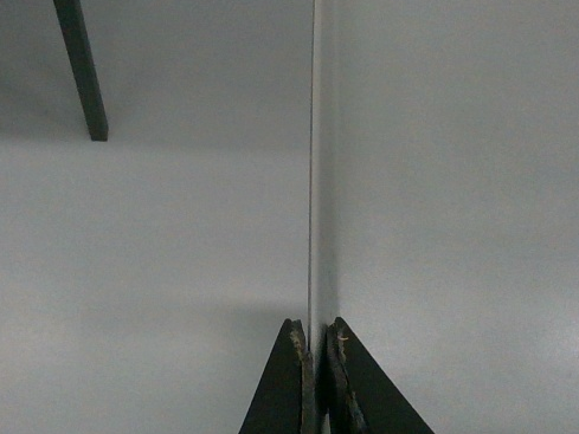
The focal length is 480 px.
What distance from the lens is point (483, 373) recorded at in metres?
0.105

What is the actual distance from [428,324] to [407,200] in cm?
3.1

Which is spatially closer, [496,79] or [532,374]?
[532,374]

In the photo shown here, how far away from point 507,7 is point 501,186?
64 millimetres

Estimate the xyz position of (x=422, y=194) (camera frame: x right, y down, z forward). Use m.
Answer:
(0.033, -0.006, 0.120)

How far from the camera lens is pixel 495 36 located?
0.149 metres

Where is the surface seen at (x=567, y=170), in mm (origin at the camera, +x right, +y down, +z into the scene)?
(76, -13, 135)

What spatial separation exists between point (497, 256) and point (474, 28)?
74 mm

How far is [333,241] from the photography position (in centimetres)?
14.2

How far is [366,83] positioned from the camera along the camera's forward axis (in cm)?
14.1

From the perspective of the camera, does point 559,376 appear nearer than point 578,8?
Yes

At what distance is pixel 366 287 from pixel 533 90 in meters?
0.080

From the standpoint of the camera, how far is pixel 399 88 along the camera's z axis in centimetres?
13.8

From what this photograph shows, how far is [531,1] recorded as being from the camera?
154 millimetres

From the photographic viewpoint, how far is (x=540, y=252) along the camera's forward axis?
4.82 inches

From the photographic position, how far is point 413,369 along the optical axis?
10.6cm

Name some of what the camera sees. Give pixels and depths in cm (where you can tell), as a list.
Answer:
- tray [469,172]: 12.7 cm
- leg [76,41]
